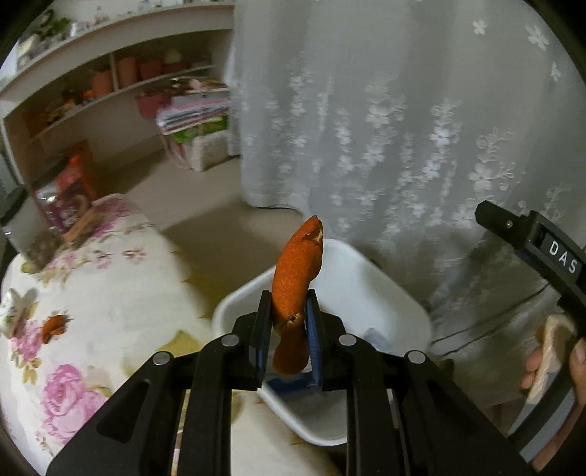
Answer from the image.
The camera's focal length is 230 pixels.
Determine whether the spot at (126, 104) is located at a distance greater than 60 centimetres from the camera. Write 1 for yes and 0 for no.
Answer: 1
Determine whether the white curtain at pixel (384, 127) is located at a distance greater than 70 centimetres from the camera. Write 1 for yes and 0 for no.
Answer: 0
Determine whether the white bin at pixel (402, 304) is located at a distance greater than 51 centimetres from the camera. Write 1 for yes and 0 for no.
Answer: 0
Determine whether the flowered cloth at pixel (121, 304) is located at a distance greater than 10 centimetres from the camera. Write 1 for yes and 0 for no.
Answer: 1
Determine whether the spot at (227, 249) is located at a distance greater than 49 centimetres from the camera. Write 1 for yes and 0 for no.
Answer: 1
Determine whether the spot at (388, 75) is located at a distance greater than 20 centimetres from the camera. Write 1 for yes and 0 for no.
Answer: 1
